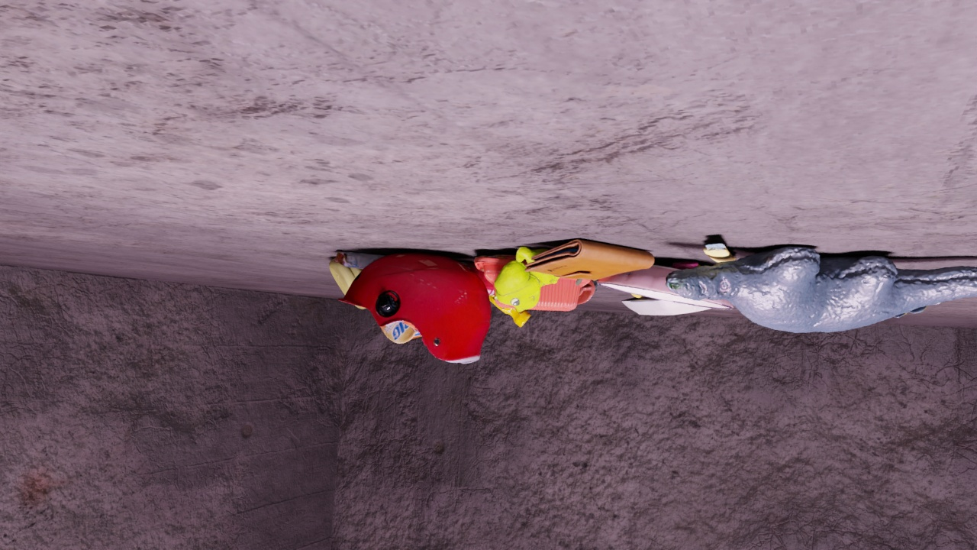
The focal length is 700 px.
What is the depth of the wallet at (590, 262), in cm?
89.4
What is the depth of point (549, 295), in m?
1.007
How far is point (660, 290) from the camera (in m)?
0.989
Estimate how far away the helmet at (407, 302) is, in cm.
108.4
